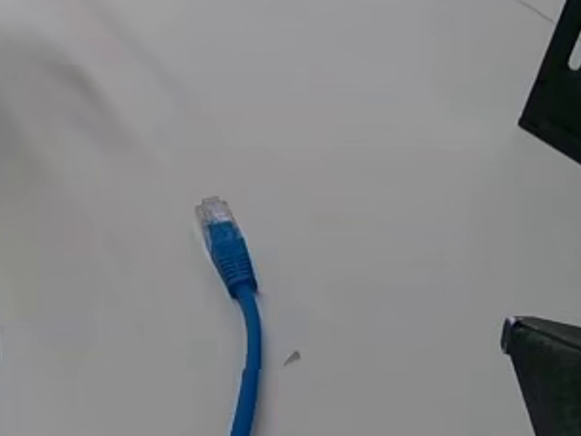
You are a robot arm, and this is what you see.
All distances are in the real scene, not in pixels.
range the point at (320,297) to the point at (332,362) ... 2.4cm
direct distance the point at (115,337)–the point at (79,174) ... 7.8cm
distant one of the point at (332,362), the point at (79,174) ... the point at (79,174)
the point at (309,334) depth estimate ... 22.3cm
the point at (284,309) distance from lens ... 22.9cm
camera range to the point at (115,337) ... 21.5cm
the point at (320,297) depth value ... 23.4cm
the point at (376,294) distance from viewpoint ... 23.7cm
